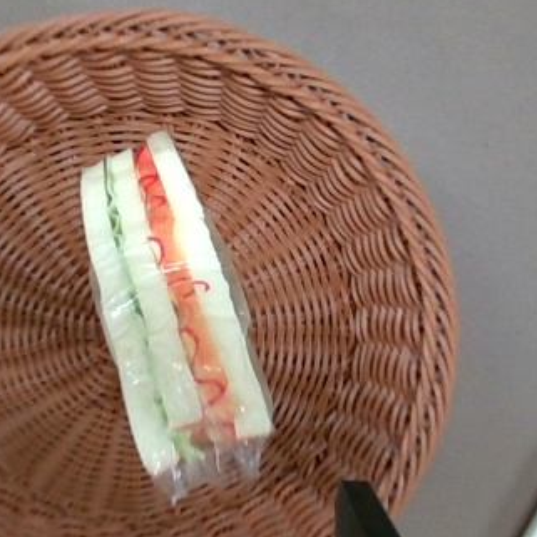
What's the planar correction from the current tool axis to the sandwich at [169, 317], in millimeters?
2 mm right and 26 mm up
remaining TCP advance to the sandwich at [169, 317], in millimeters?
85 mm
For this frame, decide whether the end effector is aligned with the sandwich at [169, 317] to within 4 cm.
Yes
